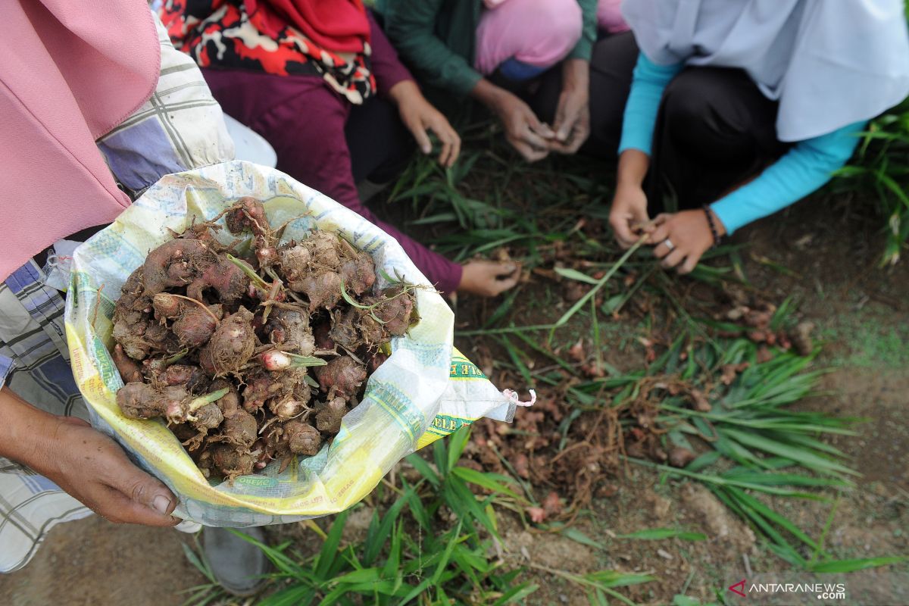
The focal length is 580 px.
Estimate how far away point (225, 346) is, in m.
0.765
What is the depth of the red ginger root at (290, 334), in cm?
82.3
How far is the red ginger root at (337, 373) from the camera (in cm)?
85.4
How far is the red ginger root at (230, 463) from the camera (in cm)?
80.3
